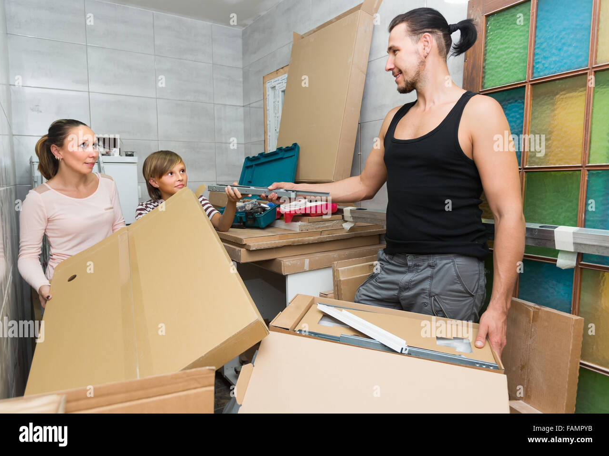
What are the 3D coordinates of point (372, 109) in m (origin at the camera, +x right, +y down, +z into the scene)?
(0.40, -0.70, 2.27)

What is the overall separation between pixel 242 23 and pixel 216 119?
923 mm

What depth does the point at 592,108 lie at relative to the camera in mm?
1221

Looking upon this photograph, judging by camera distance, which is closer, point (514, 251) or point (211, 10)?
point (514, 251)

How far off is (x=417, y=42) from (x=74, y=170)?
1360mm

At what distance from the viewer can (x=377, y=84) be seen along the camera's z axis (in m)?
2.23

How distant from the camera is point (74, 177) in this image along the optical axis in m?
1.53

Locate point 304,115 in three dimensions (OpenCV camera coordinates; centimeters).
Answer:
(0, -73, 246)

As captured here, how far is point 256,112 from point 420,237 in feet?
9.02

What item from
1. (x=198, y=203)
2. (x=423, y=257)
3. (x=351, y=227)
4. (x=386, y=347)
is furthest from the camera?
(x=351, y=227)

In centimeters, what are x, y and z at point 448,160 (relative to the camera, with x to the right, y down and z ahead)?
(43, -20, 115)

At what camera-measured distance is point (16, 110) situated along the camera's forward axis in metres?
2.84

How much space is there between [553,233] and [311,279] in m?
1.02

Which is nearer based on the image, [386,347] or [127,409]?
[127,409]

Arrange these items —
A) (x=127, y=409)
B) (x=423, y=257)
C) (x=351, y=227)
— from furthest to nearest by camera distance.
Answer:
(x=351, y=227)
(x=423, y=257)
(x=127, y=409)

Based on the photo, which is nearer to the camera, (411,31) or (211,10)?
(411,31)

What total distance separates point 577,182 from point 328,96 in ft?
4.59

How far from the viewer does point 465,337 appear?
915 millimetres

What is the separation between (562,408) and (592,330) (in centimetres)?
31

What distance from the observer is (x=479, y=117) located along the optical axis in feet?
3.58

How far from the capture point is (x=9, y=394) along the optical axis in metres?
1.17

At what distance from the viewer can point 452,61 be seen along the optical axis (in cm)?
178

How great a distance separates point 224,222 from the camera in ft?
6.22
